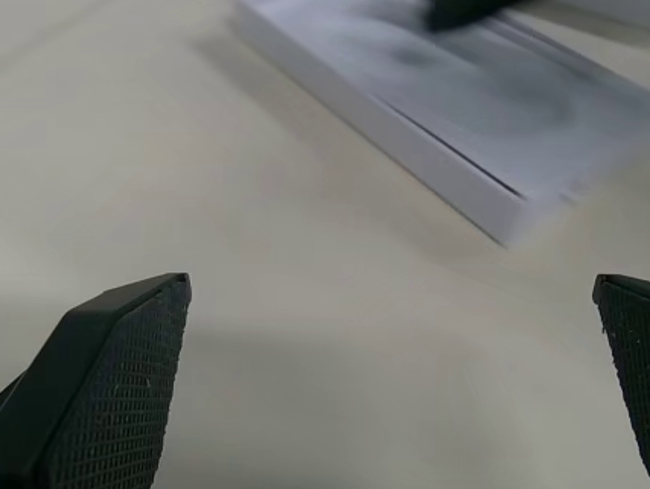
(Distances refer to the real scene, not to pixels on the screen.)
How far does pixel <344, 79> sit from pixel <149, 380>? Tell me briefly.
Just about 16.4 centimetres.

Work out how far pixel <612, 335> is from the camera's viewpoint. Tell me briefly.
Maybe 9.7 centimetres.

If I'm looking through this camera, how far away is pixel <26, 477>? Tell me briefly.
Somewhere near 5.6 centimetres.

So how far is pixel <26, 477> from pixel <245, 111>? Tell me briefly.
Somewhere around 19.0 centimetres.

